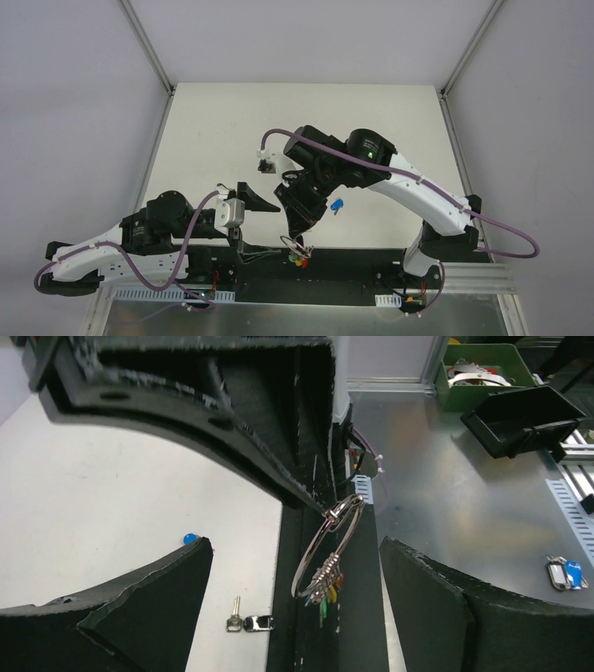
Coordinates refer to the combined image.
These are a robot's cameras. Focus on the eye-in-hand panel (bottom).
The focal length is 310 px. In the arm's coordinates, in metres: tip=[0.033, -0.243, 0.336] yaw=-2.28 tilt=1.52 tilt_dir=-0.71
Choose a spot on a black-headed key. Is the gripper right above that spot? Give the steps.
Black-headed key: at (253, 622)
Spot straight below the gripper: (304, 663)
Gap right in the picture: about -0.073 m
Gap up in the picture: about 0.053 m
Picture right, in the arm's axes = (cos(yaw), sin(yaw)) = (cos(-2.28), sin(-2.28)) = (-0.651, -0.759)
Picture up, in the arm's axes = (-sin(yaw), cos(yaw)) = (0.759, -0.651)
Move = gap right * picture right + gap up * picture up = -0.073 * (-0.651, -0.759) + 0.053 * (0.759, -0.651) = (0.088, 0.021) m
Target = tip + move = (0.033, -0.243) + (0.088, 0.021) = (0.121, -0.222) m
Distance to move = sqrt(0.088^2 + 0.021^2) = 0.090 m
Lined up (within 0.02 m)? 0.090 >= 0.02, so no
